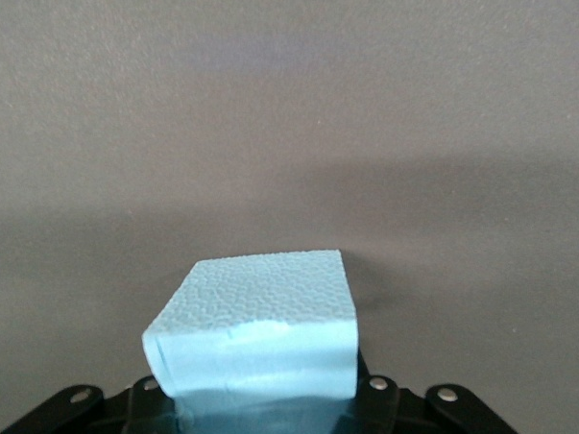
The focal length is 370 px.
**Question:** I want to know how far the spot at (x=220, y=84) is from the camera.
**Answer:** 13.9 cm

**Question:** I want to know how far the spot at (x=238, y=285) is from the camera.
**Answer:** 12.6 cm

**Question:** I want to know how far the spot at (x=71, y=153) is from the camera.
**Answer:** 14.5 cm

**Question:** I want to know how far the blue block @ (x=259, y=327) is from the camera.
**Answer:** 10.0 cm

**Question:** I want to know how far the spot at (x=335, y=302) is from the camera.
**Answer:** 10.9 cm

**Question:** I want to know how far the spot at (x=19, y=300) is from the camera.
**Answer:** 16.0 cm

